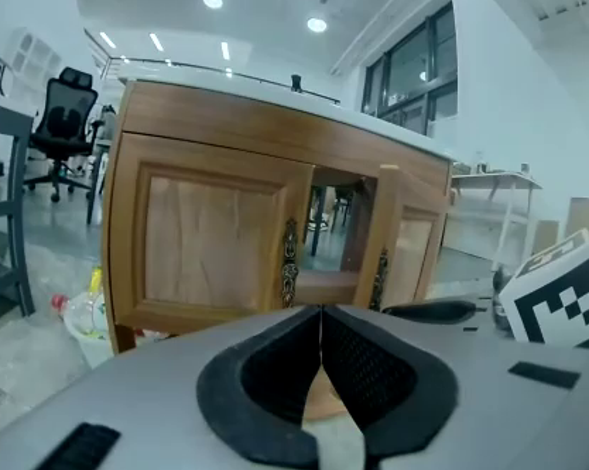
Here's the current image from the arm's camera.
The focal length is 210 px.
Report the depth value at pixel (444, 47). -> 2342 mm.
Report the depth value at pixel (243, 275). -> 305 mm.
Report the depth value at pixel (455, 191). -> 1933 mm.
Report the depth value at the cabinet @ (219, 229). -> 285 mm.
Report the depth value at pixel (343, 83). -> 5200 mm.
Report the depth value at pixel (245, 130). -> 255 mm.
